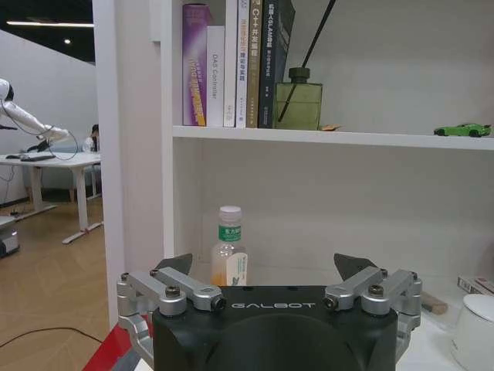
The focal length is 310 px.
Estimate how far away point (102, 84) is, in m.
0.725
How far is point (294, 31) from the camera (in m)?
0.674
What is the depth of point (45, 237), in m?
2.935
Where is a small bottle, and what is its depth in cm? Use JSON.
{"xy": [228, 256], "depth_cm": 53.7}
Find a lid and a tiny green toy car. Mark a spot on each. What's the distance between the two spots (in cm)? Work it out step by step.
Lid: pixel (228, 212), depth ≈ 53.2 cm
Tiny green toy car: pixel (475, 131), depth ≈ 50.6 cm
Gap in the image plane ≈ 43.8 cm
Depth gap = 53.2 - 50.6 = 2.6 cm
Straight-line distance = √(gap in the image plane² + depth gap²) = √(43.8² + 2.6²) = 43.9 cm
